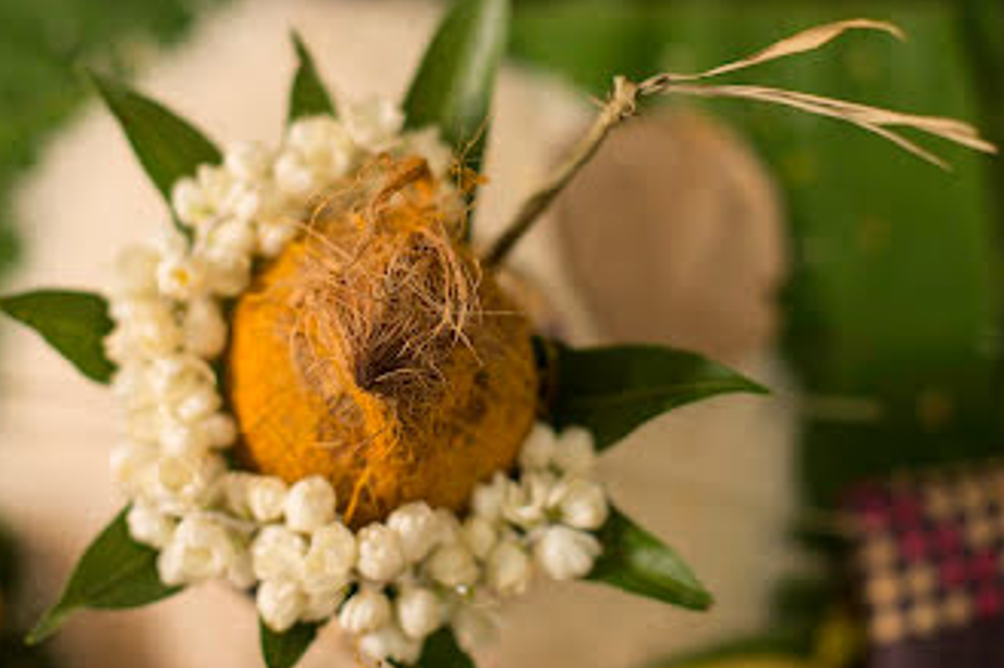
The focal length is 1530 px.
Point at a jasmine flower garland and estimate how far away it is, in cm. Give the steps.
Location: (300, 517)
Edge pixels: (172, 193), (465, 645)
Size in pixels = √((465 − 172)² + (645 − 193)²) = 539 px
Real size ≈ 17.0 cm
Depth = focal length × real size / size in pixels = 1530 × 17.0 / 539 = 48.3 cm
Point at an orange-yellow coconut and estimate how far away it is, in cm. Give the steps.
Location: (382, 352)
Edge pixels: (364, 172), (398, 504)
Size in pixels = √((398 − 364)² + (504 − 172)²) = 334 px
Real size ≈ 10.2 cm
Depth = focal length × real size / size in pixels = 1530 × 10.2 / 334 = 46.7 cm
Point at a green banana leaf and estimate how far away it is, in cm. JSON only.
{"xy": [862, 215], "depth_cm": 81.2}
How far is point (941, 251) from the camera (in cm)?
81.2
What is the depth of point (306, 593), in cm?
47.0
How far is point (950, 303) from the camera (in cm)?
81.4
